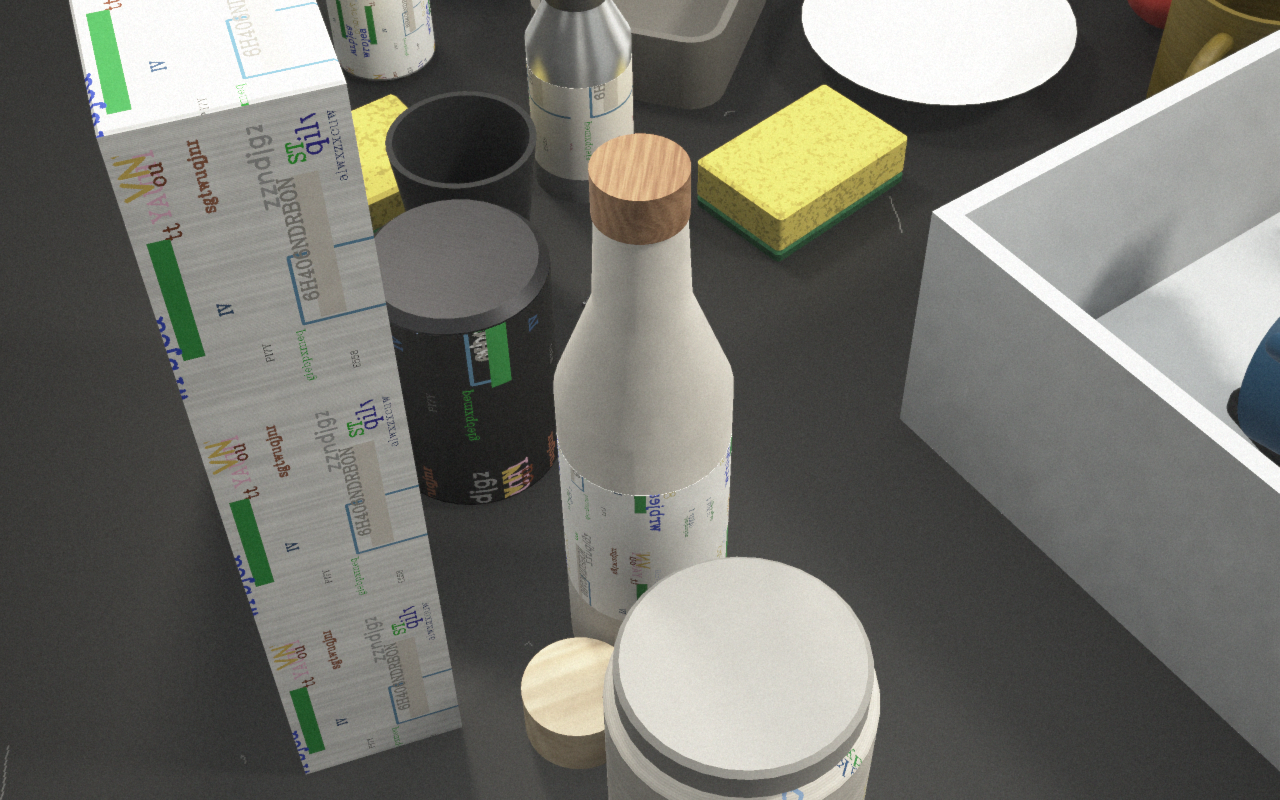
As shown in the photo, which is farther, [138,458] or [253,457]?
[138,458]

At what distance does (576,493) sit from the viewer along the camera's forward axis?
0.567m

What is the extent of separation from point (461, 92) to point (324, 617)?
29.2 centimetres

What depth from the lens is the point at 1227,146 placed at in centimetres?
72.7

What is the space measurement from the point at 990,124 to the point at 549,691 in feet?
1.347

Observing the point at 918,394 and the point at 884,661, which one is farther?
the point at 918,394

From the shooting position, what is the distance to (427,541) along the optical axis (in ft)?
1.761

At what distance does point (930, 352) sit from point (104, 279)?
0.389 m

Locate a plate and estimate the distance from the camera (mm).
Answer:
(943,45), 893 mm

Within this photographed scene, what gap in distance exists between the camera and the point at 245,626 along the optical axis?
656 mm

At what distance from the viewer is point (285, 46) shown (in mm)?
409

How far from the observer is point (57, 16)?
92.8 cm

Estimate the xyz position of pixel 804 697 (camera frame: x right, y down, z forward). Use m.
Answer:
(0.050, 0.091, 0.510)

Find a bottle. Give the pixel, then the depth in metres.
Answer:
(640, 395), 0.523 metres

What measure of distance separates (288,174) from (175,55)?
0.128 feet

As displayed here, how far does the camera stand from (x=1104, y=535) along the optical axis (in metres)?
0.634

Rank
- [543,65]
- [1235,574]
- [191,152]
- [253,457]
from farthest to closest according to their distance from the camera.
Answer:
[543,65], [1235,574], [253,457], [191,152]

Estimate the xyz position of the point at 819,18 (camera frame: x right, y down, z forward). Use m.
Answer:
(0.096, -0.203, 0.886)

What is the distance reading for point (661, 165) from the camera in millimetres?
484
